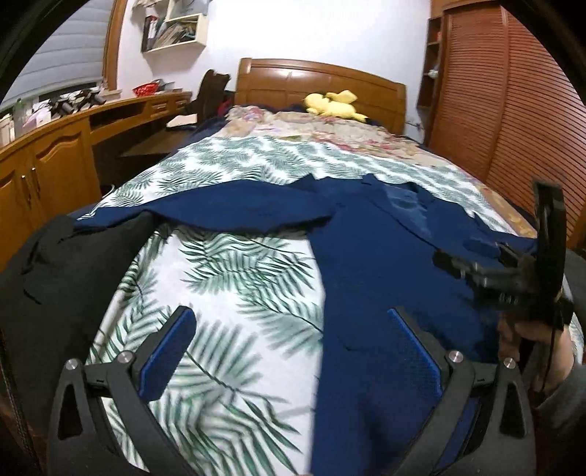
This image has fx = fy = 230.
The surface at column 389, row 104 is at a depth of 1555 millimeters.
Measured from the camera, the surface at column 311, row 254 sits behind the surface at column 135, row 288 by 100 millimeters.
The camera sees the surface at column 349, row 65 at a depth of 1435 millimeters.
The straight-line distance between the surface at column 135, row 288 and the surface at column 278, row 411 is 198 millimeters.
The surface at column 278, row 411 is at a depth of 131 millimeters.
The surface at column 422, row 97 and the surface at column 389, row 104 are 392 millimeters apart.
Of the surface at column 422, row 97 and the surface at column 246, row 405, the camera is farther from the surface at column 422, row 97.
